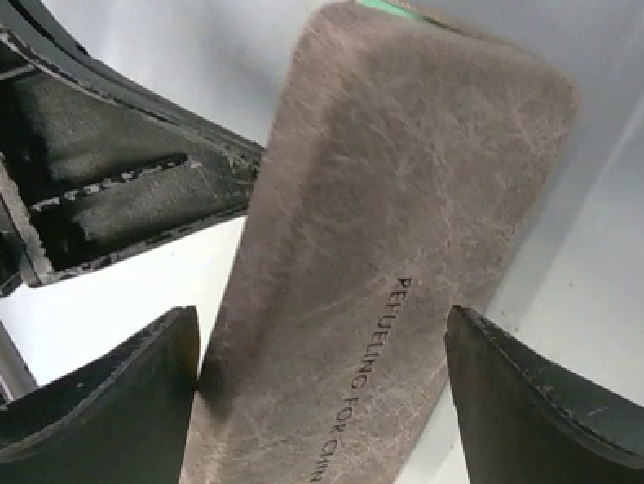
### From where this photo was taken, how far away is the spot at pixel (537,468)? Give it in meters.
The camera is 0.087 m from the spot at pixel (537,468).

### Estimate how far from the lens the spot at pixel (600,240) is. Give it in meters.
Roughly 0.163 m from the viewpoint.

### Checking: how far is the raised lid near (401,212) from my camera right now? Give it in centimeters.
Around 12.9 cm.

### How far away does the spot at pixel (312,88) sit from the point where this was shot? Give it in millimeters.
That's 112 mm.

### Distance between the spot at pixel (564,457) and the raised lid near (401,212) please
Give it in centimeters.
~6.3 cm

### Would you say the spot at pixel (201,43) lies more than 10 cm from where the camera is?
Yep

